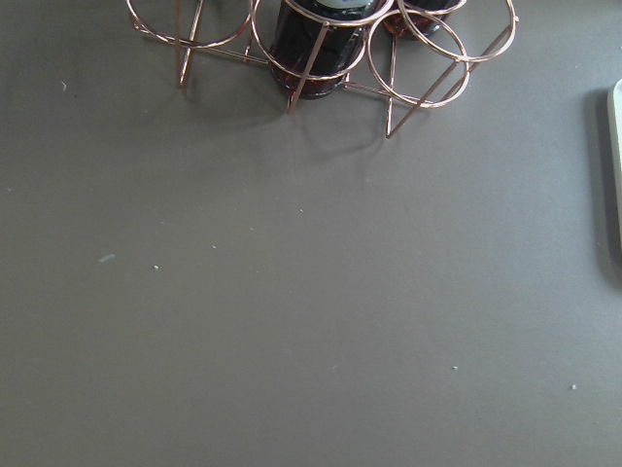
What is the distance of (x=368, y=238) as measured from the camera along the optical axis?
370mm

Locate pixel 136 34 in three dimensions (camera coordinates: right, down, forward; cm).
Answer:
(-14.0, -16.2, 36.2)

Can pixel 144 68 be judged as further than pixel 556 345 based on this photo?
No

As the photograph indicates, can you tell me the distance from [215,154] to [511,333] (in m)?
0.286

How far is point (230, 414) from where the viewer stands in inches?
12.33

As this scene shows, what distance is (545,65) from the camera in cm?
46.3

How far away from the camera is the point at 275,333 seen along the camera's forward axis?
33.4cm

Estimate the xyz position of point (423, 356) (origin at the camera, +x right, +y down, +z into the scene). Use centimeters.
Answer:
(8.8, 9.5, 35.8)

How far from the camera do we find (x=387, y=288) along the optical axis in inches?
14.31

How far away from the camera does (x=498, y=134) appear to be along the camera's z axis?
1.400 feet

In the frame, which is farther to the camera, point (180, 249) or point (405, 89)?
point (405, 89)

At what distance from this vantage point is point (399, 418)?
0.342 metres

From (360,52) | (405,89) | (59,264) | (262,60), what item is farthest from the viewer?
(405,89)

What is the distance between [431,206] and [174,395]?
25.3cm

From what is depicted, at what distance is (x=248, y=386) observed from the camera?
32.1cm

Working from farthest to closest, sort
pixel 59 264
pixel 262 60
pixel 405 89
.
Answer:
pixel 405 89 > pixel 262 60 > pixel 59 264

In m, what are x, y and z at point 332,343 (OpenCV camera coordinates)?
(0.016, 0.082, 0.342)

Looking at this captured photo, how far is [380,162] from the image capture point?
1.275 ft

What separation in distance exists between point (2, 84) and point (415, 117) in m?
0.329

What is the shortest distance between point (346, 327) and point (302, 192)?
11.2 cm

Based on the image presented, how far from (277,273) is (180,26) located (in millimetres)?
219

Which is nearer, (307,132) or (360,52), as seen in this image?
(360,52)

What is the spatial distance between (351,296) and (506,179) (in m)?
0.190
